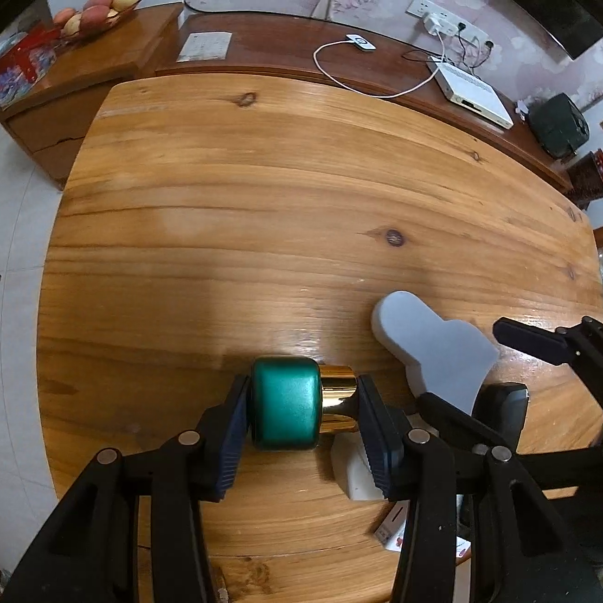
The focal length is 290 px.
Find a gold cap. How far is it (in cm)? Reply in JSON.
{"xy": [336, 383], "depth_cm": 11.2}
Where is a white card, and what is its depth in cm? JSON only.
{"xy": [354, 473], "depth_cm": 11.3}
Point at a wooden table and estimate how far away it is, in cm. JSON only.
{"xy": [300, 209], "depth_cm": 15.1}
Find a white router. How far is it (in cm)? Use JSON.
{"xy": [474, 94], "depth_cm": 61.3}
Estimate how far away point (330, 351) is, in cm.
14.5
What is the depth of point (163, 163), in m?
0.137
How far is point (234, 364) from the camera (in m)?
0.134
